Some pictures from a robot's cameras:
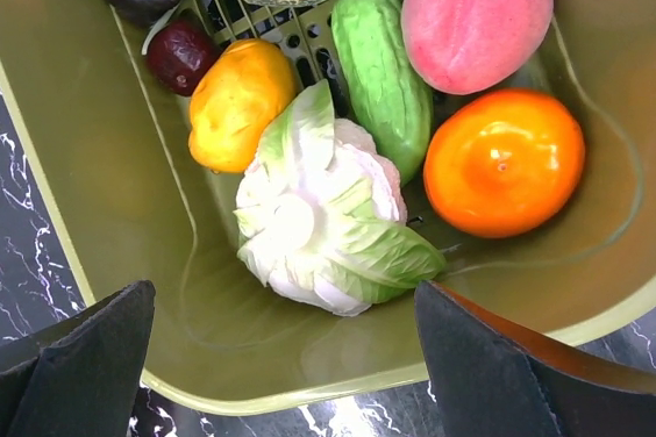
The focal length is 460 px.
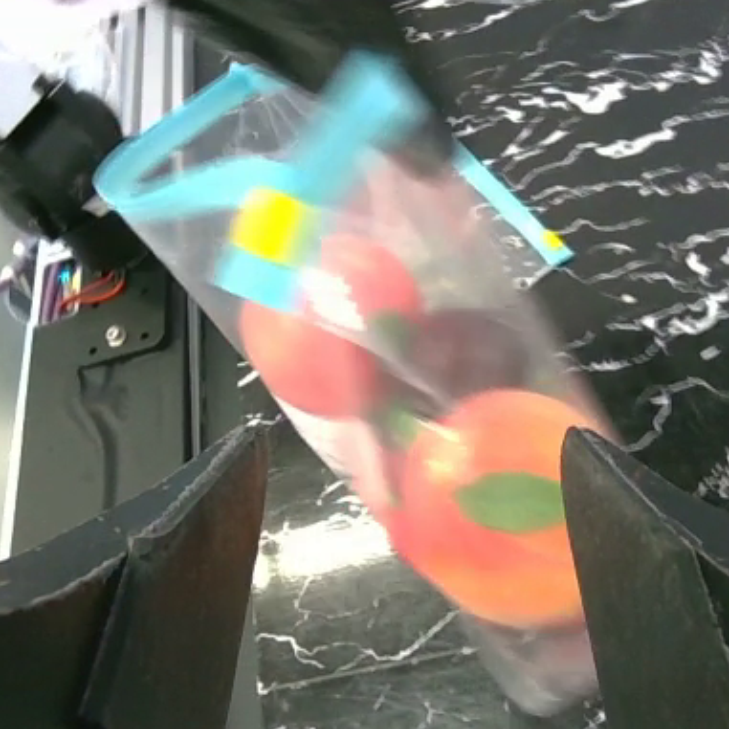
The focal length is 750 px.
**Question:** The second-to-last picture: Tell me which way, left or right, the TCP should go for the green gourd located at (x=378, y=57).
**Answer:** Right for the green gourd located at (x=378, y=57).

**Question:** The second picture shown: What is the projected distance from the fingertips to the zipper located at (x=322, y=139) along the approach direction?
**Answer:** It's 2.1 inches.

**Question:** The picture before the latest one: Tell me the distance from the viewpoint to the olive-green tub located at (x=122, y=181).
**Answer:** Looks like 10.8 inches.

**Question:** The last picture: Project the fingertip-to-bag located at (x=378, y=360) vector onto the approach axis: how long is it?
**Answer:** 1.1 inches along the approach axis.

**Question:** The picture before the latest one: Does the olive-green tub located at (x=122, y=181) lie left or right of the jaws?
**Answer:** left

